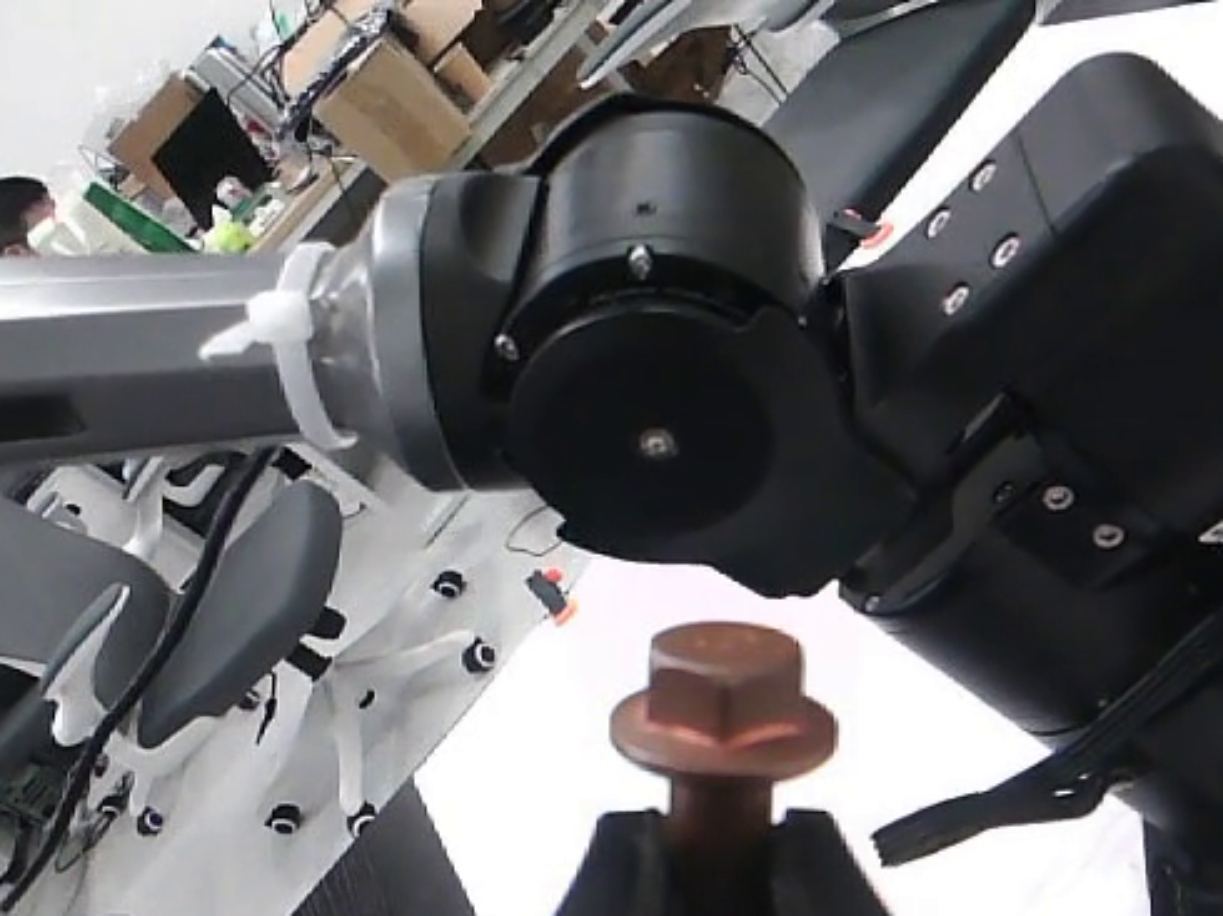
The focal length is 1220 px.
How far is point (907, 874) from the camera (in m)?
0.42
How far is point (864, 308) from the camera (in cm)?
19.7
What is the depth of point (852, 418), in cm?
19.1
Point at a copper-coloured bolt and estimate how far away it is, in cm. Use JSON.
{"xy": [725, 722], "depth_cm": 10.0}
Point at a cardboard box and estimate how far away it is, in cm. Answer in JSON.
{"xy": [390, 113], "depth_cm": 188.7}
